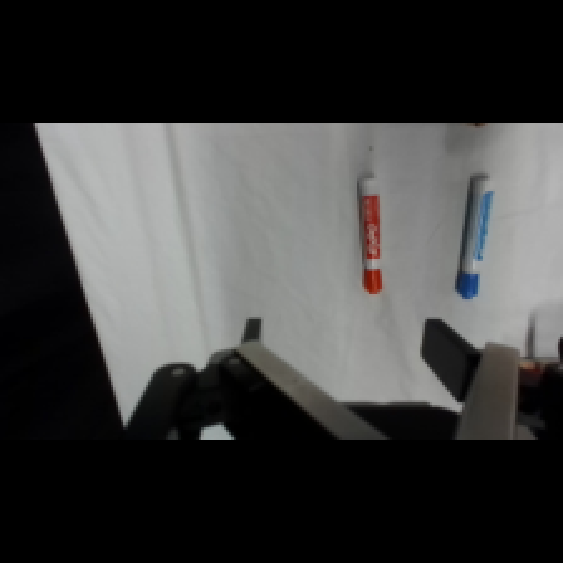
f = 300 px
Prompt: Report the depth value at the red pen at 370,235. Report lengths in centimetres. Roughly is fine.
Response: 31

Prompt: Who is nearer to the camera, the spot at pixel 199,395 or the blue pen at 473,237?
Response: spot at pixel 199,395

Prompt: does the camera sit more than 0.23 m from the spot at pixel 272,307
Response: yep

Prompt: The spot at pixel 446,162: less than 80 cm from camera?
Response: yep

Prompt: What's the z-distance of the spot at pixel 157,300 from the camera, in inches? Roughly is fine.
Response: 15

